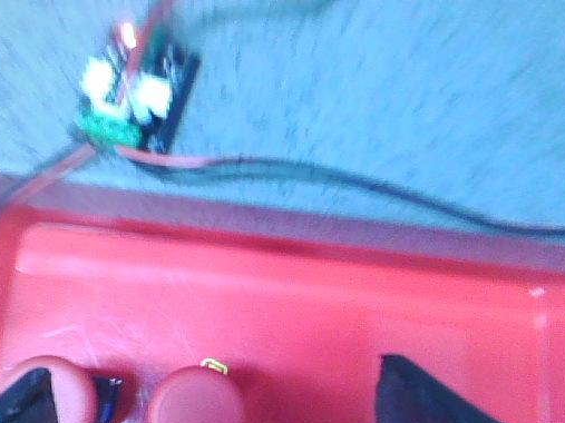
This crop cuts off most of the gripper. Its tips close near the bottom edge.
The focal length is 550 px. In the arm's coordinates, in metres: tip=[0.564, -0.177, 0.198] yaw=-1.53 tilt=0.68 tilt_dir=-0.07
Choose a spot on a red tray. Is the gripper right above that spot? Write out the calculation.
Red tray: pixel (132, 299)
Where the gripper would land: (203, 419)
Gap right in the picture ≈ -0.032 m
Gap up in the picture ≈ 0.062 m
Picture right, in the arm's axes = (cos(yaw), sin(yaw)) = (cos(-1.53), sin(-1.53)) = (0.041, -0.999)
Picture up, in the arm's axes = (-sin(yaw), cos(yaw)) = (0.999, 0.041)
Move = gap right * picture right + gap up * picture up = -0.032 * (0.041, -0.999) + 0.062 * (0.999, 0.041) = (0.061, 0.035) m
New position = tip + move = (0.564, -0.177) + (0.061, 0.035) = (0.625, -0.142) m
Length of the move = sqrt(0.061^2 + 0.035^2) = 0.070 m
Lined up (within 0.02 m)? 0.070 >= 0.02, so no
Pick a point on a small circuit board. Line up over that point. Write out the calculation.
Small circuit board: pixel (134, 110)
Where the gripper would land: (203, 419)
Gap right in the picture ≈ -0.025 m
Gap up in the picture ≈ 0.103 m
Picture right, in the arm's axes = (cos(yaw), sin(yaw)) = (cos(-1.53), sin(-1.53)) = (0.041, -0.999)
Picture up, in the arm's axes = (-sin(yaw), cos(yaw)) = (0.999, 0.041)
Move = gap right * picture right + gap up * picture up = -0.025 * (0.041, -0.999) + 0.103 * (0.999, 0.041) = (0.102, 0.029) m
New position = tip + move = (0.564, -0.177) + (0.102, 0.029) = (0.666, -0.148) m
Length of the move = sqrt(0.102^2 + 0.029^2) = 0.106 m
Already lined up (within 0.02 m)? 0.106 >= 0.02, so no
